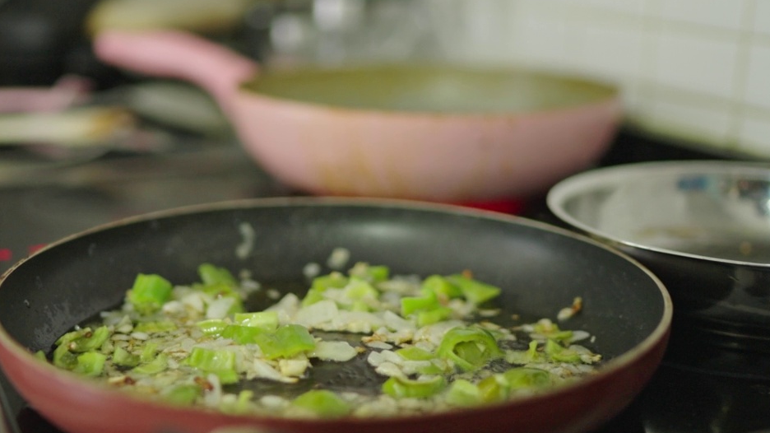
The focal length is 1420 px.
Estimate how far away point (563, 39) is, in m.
0.896
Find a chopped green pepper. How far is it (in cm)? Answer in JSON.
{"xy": [468, 347], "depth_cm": 56.8}
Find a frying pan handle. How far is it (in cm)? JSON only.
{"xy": [178, 60], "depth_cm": 91.1}
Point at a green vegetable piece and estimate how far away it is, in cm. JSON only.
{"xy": [414, 388], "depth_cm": 53.4}
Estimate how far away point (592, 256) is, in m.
0.613
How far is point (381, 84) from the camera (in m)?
0.892
